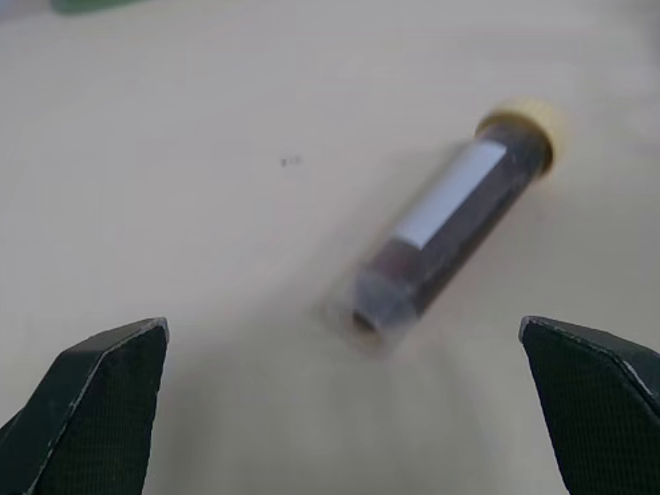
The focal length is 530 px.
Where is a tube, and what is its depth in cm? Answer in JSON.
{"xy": [445, 226], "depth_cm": 17.8}
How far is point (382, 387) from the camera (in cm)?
16.5
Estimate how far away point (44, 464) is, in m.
0.059
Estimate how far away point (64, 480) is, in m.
0.062
